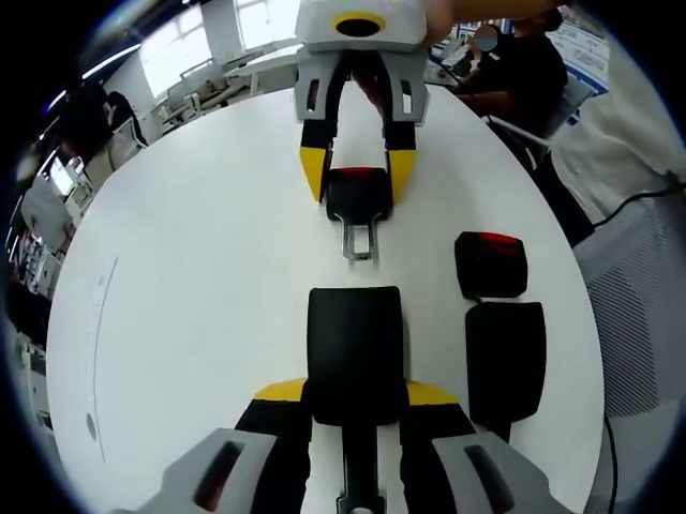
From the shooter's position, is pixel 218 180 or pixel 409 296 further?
pixel 218 180

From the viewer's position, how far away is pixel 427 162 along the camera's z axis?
0.217m

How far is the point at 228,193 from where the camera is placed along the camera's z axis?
21.0 centimetres

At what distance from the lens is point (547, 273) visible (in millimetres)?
150

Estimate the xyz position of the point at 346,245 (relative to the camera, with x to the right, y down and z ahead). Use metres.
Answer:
(-0.004, -0.020, 0.162)

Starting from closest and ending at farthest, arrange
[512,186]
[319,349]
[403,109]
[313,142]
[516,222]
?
[319,349] → [403,109] → [313,142] → [516,222] → [512,186]

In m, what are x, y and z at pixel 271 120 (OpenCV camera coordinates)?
(-0.134, -0.255, 0.297)

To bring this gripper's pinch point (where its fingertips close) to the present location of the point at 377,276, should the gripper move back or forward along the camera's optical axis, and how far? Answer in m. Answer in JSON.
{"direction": "forward", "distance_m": 0.041}

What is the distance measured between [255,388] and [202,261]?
0.121 metres

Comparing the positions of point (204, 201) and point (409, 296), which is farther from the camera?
point (204, 201)

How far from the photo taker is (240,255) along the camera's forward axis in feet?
0.561

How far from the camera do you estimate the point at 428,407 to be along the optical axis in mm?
76

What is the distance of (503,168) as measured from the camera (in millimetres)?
217

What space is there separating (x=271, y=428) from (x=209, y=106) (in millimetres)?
2933

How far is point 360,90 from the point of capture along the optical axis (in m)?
0.348

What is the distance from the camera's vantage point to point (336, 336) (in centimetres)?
10.5

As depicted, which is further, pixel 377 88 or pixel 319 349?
pixel 377 88

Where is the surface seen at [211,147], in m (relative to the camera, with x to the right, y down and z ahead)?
(-0.230, -0.208, 0.277)

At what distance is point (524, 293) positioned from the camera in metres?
0.143

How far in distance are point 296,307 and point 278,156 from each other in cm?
19.0

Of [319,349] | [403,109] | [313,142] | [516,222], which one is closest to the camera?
[319,349]

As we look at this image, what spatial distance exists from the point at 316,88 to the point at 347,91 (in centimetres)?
30.6

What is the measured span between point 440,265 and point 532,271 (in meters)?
0.092

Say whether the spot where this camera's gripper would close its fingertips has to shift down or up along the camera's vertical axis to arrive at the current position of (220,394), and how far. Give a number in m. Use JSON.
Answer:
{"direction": "down", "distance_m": 0.025}

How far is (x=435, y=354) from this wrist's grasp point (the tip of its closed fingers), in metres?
0.051

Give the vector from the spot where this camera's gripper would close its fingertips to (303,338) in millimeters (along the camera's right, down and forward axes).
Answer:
(-34, -17, 23)

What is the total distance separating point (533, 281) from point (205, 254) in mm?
289
